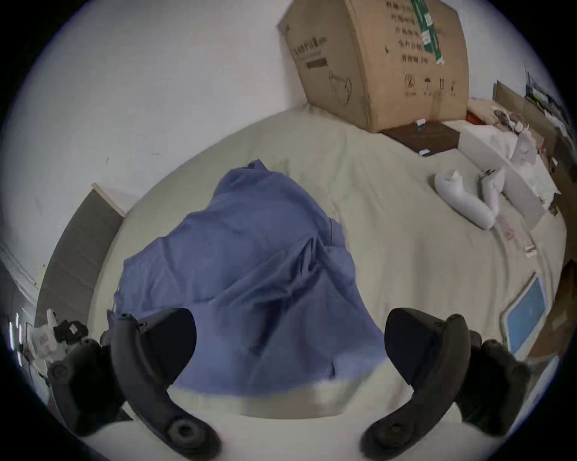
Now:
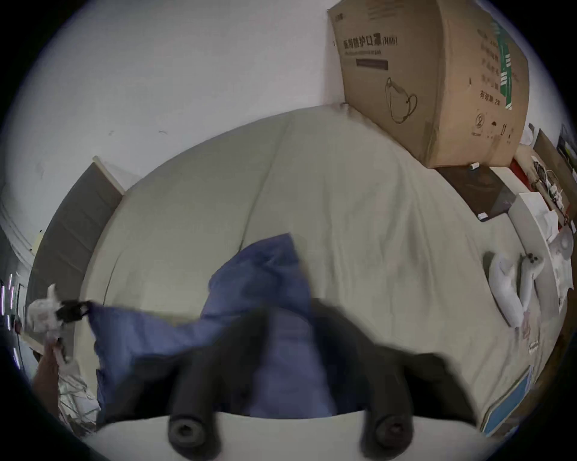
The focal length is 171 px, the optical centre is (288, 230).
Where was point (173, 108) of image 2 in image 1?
[164, 129]
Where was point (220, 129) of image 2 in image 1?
[206, 143]
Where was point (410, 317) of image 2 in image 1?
[357, 216]
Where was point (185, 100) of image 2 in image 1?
[173, 121]
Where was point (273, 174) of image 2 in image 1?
[252, 162]
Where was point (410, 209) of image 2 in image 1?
[351, 159]
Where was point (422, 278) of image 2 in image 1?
[363, 193]
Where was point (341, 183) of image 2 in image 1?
[300, 156]
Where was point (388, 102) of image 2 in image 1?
[334, 93]
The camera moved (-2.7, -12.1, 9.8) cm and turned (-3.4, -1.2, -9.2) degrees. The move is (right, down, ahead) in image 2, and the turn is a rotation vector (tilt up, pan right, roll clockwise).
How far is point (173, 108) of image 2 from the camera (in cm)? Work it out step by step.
In image 1: (164, 129)
Lens distortion: too large to triangulate
Estimated depth ≈ 55.3 cm
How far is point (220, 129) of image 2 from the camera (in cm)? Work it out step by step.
In image 1: (206, 143)
Lens distortion: too large to triangulate
Estimated depth ≈ 70.4 cm
